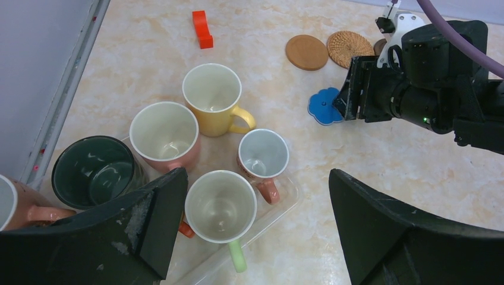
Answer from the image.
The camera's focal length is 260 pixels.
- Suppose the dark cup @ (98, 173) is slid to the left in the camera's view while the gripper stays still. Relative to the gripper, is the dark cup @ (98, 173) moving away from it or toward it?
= away from it
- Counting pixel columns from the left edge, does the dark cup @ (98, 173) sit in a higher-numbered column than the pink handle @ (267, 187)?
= no
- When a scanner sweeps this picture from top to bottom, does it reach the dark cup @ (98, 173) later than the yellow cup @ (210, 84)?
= yes
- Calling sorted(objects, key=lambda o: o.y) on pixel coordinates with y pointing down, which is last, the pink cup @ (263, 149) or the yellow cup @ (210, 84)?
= the pink cup
